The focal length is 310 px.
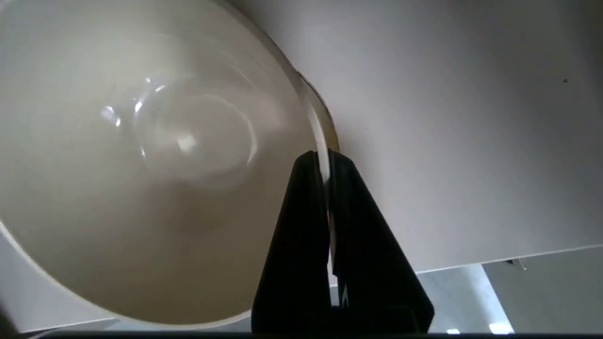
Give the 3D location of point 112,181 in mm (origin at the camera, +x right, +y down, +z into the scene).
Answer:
(-112, 8, 182)

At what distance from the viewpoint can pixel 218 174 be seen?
0.625ft

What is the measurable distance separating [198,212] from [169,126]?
55 millimetres

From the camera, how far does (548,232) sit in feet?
0.60

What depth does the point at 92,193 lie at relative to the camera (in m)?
0.18

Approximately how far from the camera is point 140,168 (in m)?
0.19

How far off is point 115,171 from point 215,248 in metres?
0.07

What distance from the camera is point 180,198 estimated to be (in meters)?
0.19

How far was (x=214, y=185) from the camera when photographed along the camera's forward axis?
0.19m

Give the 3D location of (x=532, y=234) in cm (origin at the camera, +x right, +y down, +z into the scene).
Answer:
(14.1, 4.1, 18.6)

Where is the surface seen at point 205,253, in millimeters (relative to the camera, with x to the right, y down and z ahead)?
(-56, 50, 181)

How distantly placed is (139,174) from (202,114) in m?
0.06

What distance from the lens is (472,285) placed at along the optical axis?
1.699ft

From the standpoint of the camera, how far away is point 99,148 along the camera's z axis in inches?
6.98

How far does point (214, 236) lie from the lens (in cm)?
18.5

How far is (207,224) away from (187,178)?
32mm
